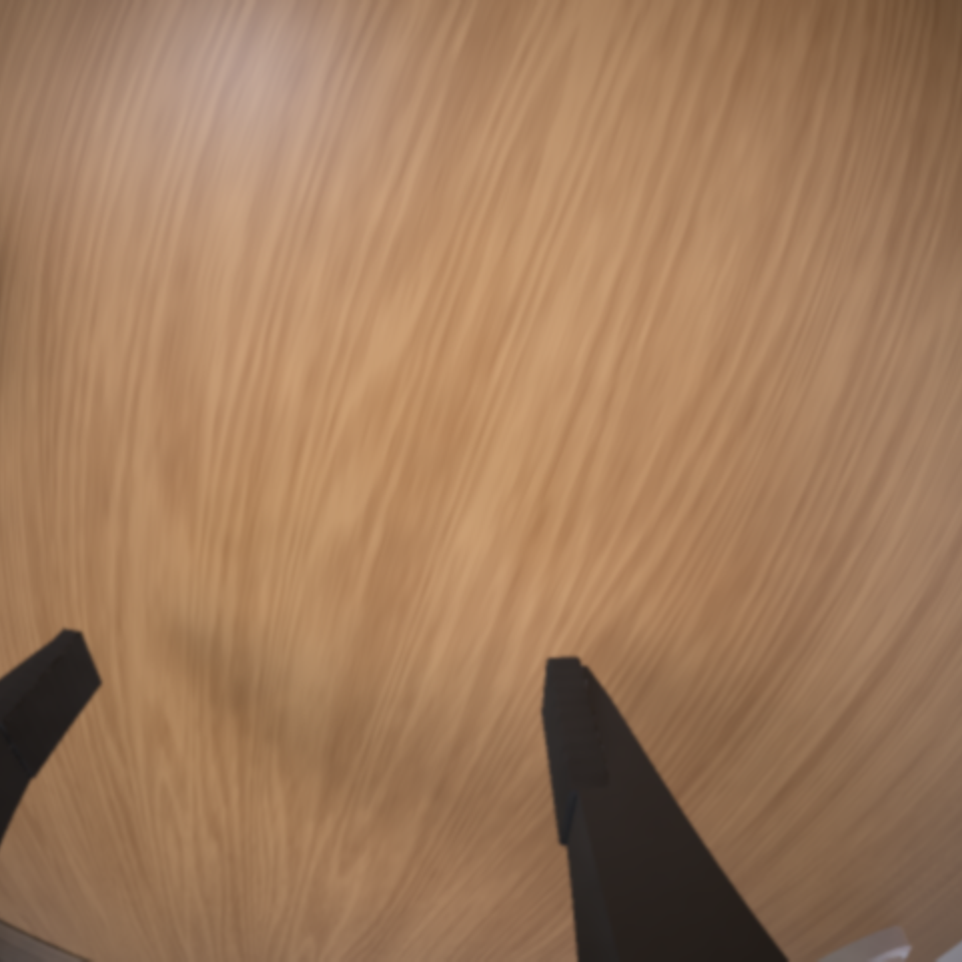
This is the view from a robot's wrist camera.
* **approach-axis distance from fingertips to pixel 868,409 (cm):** 2
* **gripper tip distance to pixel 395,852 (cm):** 9
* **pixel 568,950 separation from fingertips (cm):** 19
